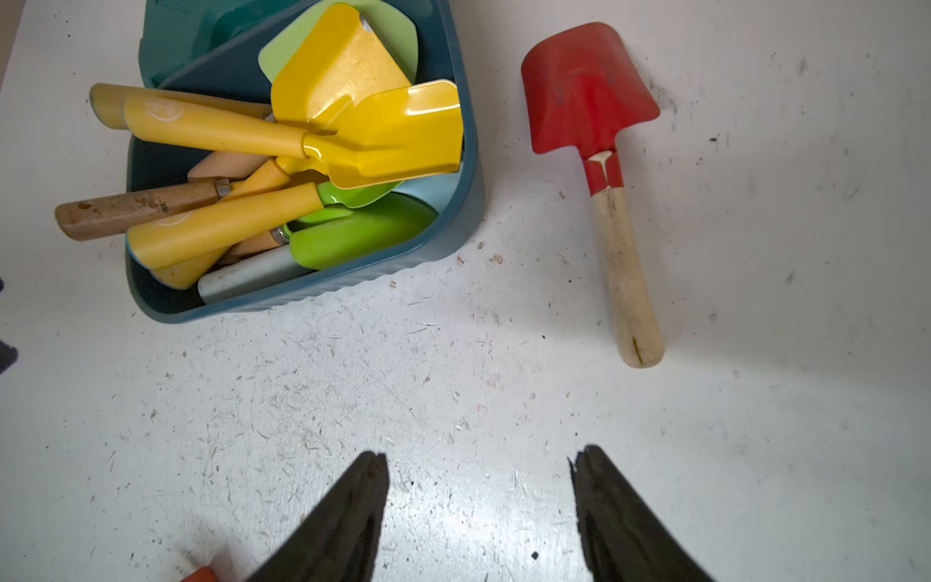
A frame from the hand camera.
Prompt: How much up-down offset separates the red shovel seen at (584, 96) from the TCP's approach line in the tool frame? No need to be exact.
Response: up: 0.09m

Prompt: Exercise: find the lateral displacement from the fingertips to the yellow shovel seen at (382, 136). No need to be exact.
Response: left: 0.06m

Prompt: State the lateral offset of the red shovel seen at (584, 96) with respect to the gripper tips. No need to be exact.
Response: right: 0.06m

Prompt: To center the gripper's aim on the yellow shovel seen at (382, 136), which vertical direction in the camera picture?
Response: up

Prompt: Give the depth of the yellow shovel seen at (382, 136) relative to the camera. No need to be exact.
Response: 0.21m

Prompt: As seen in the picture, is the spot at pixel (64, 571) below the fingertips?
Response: yes

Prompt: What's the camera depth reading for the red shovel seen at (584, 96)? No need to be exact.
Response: 0.19m

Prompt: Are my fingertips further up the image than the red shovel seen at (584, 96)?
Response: no

